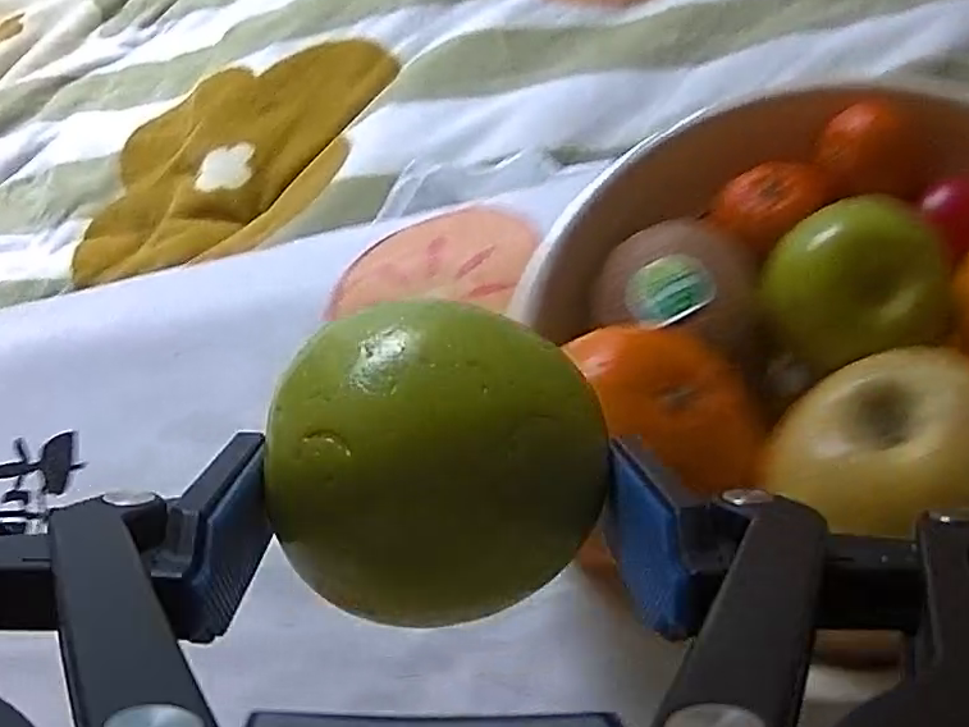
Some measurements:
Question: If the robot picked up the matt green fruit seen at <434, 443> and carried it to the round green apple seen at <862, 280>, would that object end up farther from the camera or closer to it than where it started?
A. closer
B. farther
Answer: B

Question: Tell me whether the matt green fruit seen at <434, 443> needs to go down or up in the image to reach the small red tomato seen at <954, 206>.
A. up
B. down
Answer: A

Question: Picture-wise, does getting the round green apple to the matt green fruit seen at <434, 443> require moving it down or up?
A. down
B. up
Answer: A

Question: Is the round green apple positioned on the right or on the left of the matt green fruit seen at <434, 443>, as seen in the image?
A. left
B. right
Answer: B

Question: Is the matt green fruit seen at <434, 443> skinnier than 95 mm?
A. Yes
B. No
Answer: A

